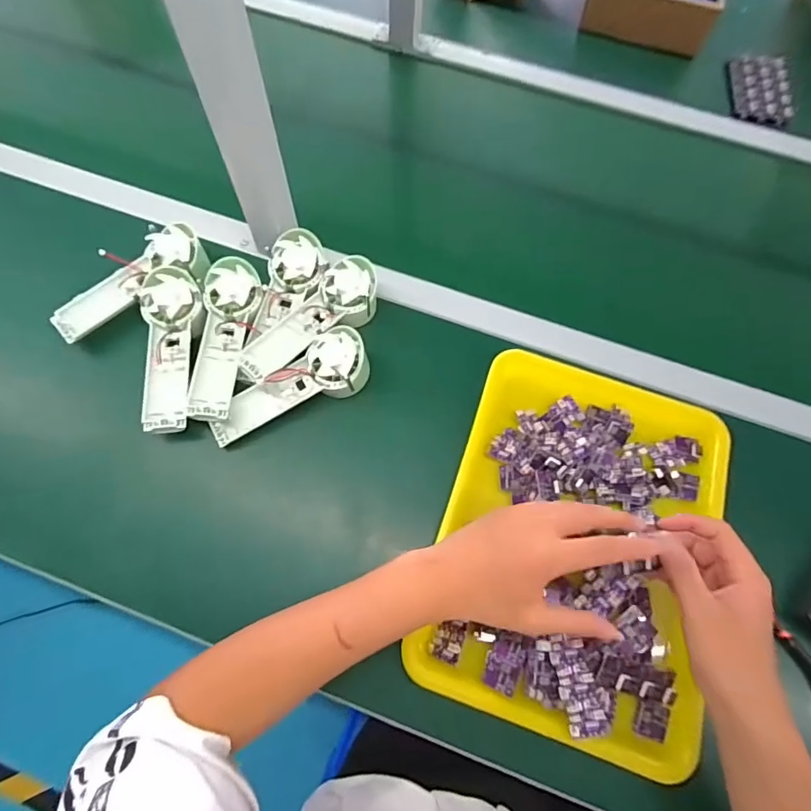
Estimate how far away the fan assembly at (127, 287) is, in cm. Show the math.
Opposite edges: (50, 320), (201, 244)
Actual size ≈ 18.7 cm
Apparent size = sqrt((201 - 50)^2 + (320 - 244)^2) = 169 px
Focal length ≈ 470 px
Distance from the camera = focal length * actual size / apparent size = 470 * 18.7 / 169 = 52.0 cm
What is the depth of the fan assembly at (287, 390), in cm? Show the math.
Opposite edges: (209, 423), (368, 358)
Actual size ≈ 17.7 cm
Apparent size = sqrt((368 - 209)^2 + (423 - 358)^2) = 172 px
Distance from the camera = focal length * actual size / apparent size = 470 * 17.7 / 172 = 48.4 cm
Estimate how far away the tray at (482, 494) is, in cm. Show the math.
Opposite edges: (654, 392), (544, 738)
Actual size ≈ 34.9 cm
Apparent size = sqrt((654 - 544)^2 + (738 - 392)^2) = 363 px
Distance from the camera = focal length * actual size / apparent size = 470 * 34.9 / 363 = 45.2 cm
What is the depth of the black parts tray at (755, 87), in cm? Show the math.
Opposite edges: (760, 55), (761, 125)
Actual size ≈ 10.9 cm
Apparent size = sqrt((761 - 760)^2 + (125 - 55)^2) = 70 px
Distance from the camera = focal length * actual size / apparent size = 470 * 10.9 / 70 = 73.2 cm
